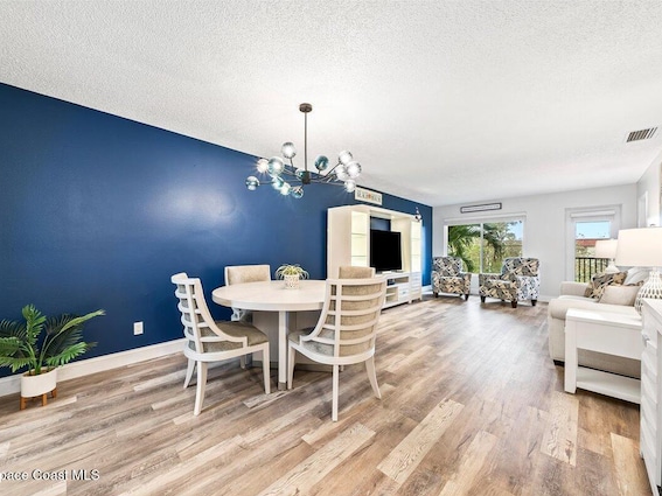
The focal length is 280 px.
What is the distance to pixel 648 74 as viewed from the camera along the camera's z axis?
209 cm

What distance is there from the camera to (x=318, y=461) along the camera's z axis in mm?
1470

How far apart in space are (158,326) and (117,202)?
1.27m

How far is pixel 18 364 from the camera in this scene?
1737mm

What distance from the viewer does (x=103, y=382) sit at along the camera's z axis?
7.28 feet

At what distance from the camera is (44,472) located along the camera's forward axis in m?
1.33

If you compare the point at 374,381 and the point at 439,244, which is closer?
the point at 374,381

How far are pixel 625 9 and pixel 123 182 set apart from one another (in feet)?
12.0

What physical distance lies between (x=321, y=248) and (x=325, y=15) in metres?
3.34

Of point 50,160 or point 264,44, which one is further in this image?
point 50,160

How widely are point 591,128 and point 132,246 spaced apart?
4.71m

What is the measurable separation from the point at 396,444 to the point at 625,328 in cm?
175

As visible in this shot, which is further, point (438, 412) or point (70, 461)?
point (438, 412)

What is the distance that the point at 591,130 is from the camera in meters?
3.04

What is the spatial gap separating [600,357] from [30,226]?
15.5 feet

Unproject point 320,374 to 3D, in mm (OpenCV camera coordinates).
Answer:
(-105, 1121, 2508)

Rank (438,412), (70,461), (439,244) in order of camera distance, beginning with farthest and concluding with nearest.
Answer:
(439,244) → (438,412) → (70,461)

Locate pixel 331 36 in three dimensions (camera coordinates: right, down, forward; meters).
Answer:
(-0.01, -1.22, 1.64)

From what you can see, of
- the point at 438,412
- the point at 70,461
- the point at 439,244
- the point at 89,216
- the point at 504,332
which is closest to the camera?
the point at 70,461

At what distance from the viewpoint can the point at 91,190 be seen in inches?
94.3

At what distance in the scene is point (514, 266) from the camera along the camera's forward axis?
6.19 metres

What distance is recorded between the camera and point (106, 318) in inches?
97.2

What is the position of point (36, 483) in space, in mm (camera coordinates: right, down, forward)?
(-1402, 1121, 1260)
